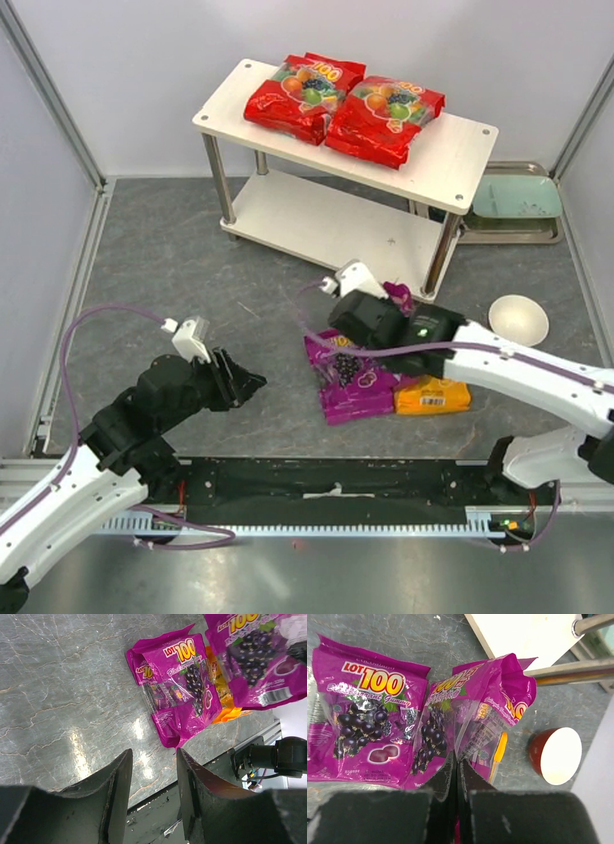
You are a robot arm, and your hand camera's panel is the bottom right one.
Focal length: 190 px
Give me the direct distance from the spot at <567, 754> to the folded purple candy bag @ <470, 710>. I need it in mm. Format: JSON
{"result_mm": 331}
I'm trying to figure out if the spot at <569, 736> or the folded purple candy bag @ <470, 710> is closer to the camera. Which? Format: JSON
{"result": "folded purple candy bag @ <470, 710>"}
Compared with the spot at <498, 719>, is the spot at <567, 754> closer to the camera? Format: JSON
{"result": false}
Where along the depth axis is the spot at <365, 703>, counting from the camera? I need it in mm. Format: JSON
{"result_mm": 218}
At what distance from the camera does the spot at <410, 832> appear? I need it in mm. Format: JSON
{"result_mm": 30}
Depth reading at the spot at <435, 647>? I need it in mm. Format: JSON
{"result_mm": 299}
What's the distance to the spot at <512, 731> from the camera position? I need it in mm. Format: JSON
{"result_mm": 387}
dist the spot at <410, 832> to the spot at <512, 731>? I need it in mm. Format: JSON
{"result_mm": 376}
